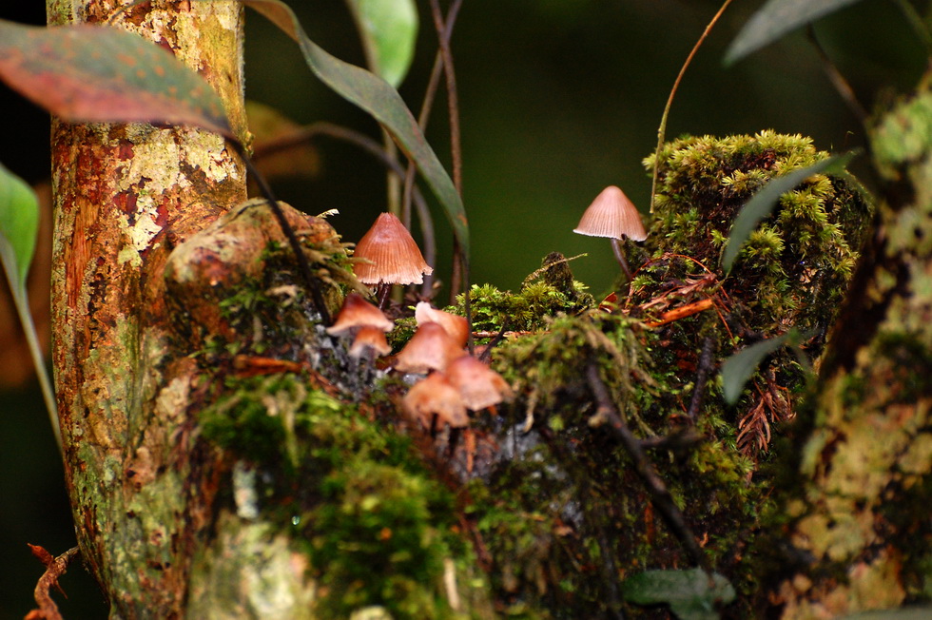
Q: How much length does the thin twig @ (645, 469) have? Measure in centimetres. Return JSON.
A: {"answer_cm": 5.0}
Q: Give me the range from the camera to the tall mushroom on moss @ (389, 257). Measure in centimetres. Return JSON.
A: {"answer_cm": 23.4}
Q: The green leaf @ (771, 201), length end to end? Measure in centimetres. Return JSON.
A: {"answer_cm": 3.5}
Q: Would you mind estimating how wide the tall mushroom on moss @ (389, 257) is? Measure in centimetres. Return JSON.
A: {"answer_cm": 2.0}
Q: Tell me how wide the thin twig @ (645, 469) is. Measure in centimetres. Return JSON.
A: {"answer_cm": 0.4}
Q: how far apart the green leaf @ (771, 201) and the thin twig @ (645, 469)
Measure in centimetres. Return JSON.
A: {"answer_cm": 6.2}
